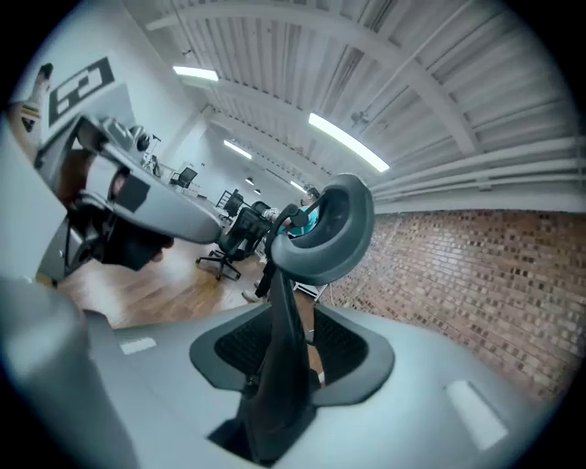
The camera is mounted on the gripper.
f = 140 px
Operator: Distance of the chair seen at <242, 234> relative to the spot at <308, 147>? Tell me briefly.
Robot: About 2.89 m apart.
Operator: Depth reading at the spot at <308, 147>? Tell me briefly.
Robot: 3.16 m from the camera.
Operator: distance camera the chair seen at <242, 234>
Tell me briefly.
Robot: 1.63 m.
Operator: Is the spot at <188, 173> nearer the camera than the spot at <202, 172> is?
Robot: Yes.
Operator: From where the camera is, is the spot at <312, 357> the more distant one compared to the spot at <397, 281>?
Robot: No.
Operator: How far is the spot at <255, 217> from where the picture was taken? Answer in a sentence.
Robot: It's roughly 1.56 m from the lens.
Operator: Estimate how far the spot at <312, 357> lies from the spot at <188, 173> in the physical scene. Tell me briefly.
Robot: Looks like 5.53 m.
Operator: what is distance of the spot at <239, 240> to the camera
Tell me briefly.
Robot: Looks like 1.62 m.
